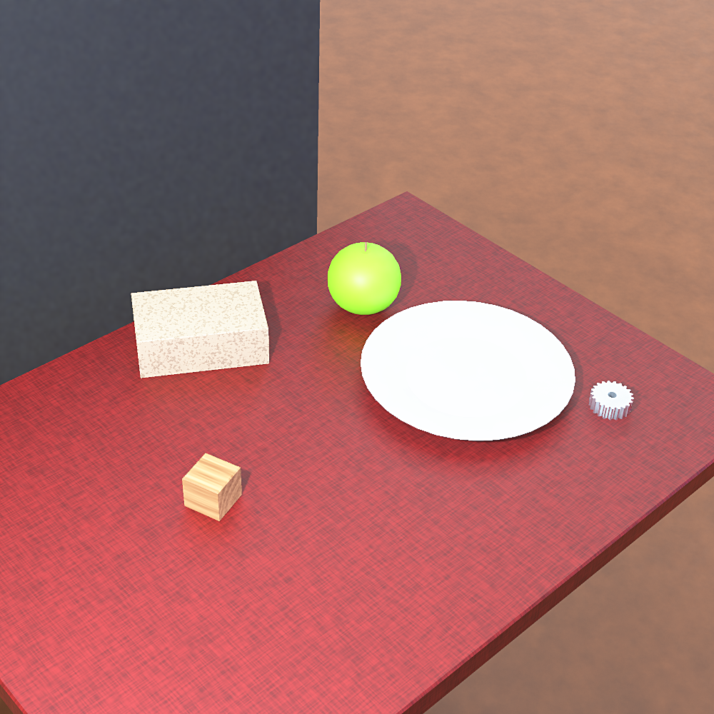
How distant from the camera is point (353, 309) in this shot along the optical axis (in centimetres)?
123.0

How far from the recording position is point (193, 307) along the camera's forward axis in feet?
3.879

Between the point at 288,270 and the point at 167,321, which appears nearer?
the point at 167,321

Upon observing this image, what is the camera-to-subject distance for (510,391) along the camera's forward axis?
45.88 inches

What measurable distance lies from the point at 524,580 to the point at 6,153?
2.293 feet

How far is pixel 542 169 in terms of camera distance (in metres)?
2.780

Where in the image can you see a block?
(212, 486)

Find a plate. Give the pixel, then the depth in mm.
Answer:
(468, 370), 1187 mm

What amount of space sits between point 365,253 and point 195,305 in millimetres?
184

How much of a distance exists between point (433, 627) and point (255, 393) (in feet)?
1.052

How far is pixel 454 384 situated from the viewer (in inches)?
46.10

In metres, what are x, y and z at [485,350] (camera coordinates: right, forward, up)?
(0.132, 1.213, 0.006)

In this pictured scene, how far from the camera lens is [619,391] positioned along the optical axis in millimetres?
1154

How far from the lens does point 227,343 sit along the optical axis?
3.813 ft

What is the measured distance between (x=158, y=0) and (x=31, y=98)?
178 millimetres

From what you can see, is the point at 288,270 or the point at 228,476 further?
the point at 288,270

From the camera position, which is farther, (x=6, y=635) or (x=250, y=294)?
(x=250, y=294)

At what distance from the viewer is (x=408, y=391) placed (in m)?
1.157

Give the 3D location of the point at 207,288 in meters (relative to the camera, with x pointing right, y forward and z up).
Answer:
(-0.154, 1.207, 0.070)
